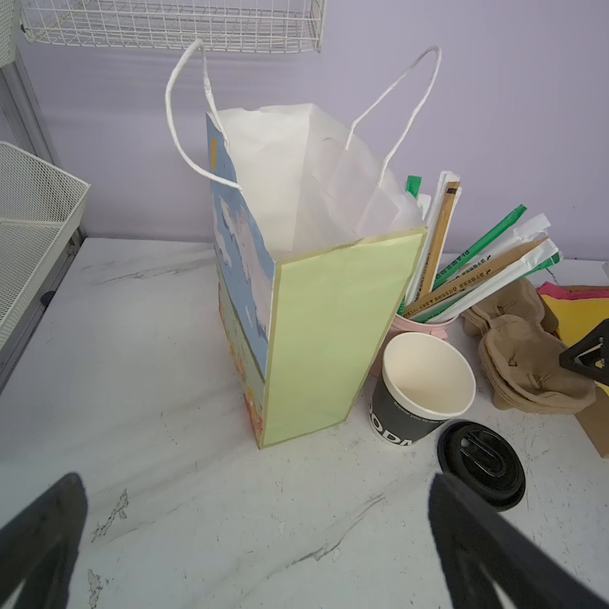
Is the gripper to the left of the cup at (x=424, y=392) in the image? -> Yep
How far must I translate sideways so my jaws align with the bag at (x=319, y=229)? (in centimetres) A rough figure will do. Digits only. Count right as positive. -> 7
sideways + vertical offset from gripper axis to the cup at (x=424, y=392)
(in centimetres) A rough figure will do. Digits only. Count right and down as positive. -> 18, 17
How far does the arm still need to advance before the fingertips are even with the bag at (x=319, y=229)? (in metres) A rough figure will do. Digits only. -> 0.32
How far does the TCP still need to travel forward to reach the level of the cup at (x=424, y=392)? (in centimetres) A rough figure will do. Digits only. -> 23
